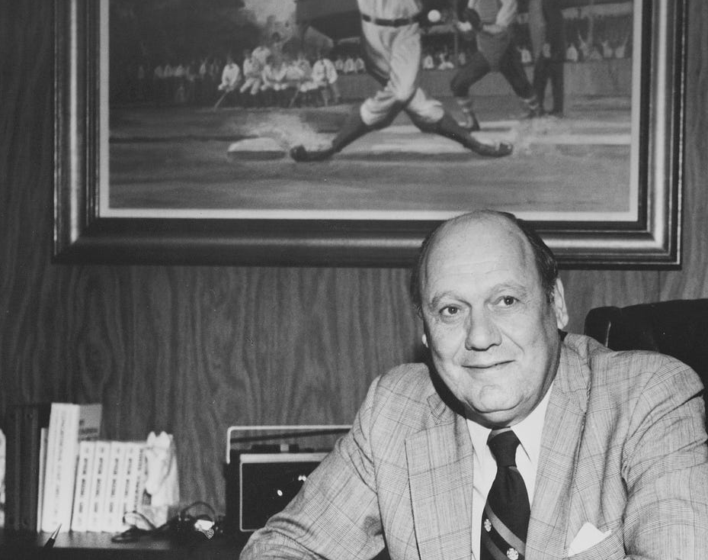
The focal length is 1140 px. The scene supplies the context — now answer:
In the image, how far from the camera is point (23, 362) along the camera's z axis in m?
3.12

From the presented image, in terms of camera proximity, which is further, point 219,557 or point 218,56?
point 218,56

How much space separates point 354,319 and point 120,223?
68 cm

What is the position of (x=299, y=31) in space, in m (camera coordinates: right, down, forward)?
(-0.14, -0.64, 2.97)

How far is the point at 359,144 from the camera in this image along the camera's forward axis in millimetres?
2931

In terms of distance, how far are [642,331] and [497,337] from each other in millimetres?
310

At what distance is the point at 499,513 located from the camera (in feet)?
6.44

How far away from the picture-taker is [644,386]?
191 cm

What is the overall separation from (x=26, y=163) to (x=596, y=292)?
1565 millimetres

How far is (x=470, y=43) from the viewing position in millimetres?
2867

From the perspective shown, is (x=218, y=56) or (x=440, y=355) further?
(x=218, y=56)

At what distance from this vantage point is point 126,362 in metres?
3.06

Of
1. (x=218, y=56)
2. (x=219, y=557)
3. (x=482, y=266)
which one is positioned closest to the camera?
(x=482, y=266)

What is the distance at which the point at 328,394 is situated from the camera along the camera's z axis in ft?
9.69

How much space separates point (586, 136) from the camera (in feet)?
9.20

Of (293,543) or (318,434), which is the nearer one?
(293,543)

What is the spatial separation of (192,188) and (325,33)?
53cm

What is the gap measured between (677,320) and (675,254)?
0.71 metres

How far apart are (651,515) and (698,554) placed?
0.10 metres

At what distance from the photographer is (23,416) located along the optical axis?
9.39 feet

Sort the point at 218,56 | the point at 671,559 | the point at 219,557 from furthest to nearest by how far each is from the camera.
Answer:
1. the point at 218,56
2. the point at 219,557
3. the point at 671,559

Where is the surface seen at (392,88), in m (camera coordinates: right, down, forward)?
(0.10, -0.49, 2.91)

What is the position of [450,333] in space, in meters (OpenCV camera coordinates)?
(0.17, 0.10, 2.04)
